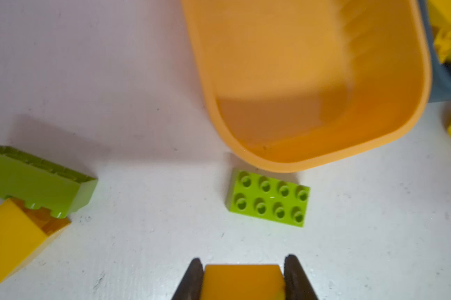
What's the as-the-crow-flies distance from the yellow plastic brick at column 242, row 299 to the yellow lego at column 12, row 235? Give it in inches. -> The distance is about 6.0 inches.
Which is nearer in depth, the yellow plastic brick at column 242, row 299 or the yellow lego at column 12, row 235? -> The yellow plastic brick.
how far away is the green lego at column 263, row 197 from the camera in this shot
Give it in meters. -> It's roughly 0.185 meters from the lens.
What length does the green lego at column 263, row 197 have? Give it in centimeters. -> 6.5 centimeters, roughly.
